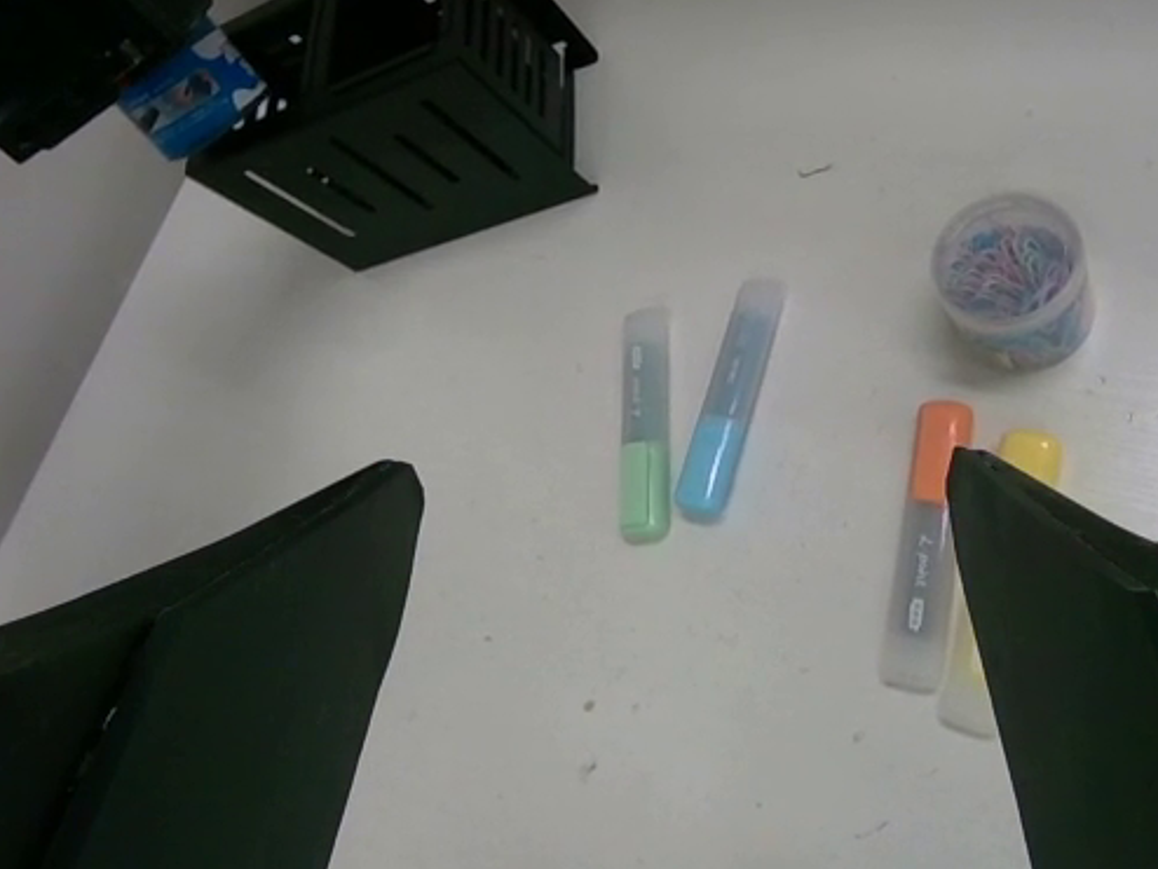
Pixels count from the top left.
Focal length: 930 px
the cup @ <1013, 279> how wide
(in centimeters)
Approx. 5.5cm

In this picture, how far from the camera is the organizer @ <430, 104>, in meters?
Approx. 0.468m

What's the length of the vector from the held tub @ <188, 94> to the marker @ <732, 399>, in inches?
Approx. 12.3in

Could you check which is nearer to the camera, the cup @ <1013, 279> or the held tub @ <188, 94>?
The cup

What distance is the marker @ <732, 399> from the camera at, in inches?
Approx. 17.3in

